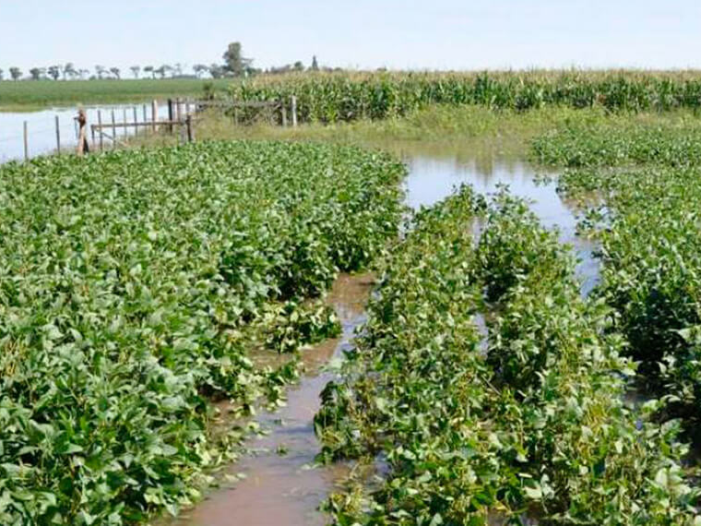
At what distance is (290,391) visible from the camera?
370 inches

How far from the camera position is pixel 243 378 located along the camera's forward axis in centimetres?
860

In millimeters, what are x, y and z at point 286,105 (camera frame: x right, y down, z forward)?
(-2496, -6124, 42614)

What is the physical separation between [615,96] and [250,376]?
127ft

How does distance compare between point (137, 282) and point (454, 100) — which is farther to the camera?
point (454, 100)

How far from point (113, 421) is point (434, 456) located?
1.68m

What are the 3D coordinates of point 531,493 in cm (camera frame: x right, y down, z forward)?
(96, 122, 581)

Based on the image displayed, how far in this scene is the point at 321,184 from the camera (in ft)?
51.7

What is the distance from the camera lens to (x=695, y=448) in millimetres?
7665

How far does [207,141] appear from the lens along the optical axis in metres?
27.0

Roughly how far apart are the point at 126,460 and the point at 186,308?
232 cm

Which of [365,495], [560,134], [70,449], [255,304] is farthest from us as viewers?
[560,134]

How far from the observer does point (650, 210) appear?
46.8ft

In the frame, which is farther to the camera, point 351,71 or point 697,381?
point 351,71

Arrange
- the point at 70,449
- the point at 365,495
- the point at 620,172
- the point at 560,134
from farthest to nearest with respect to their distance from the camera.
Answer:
the point at 560,134, the point at 620,172, the point at 365,495, the point at 70,449

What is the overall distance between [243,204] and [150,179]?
10.2ft

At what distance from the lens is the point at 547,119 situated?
137 feet

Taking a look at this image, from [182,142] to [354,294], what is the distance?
1812 cm

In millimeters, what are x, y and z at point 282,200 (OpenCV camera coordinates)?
(-865, -794, 13960)

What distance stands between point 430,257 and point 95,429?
18.7 ft

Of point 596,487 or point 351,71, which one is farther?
point 351,71

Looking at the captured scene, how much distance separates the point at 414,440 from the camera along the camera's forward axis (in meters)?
6.00

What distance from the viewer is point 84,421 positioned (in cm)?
533
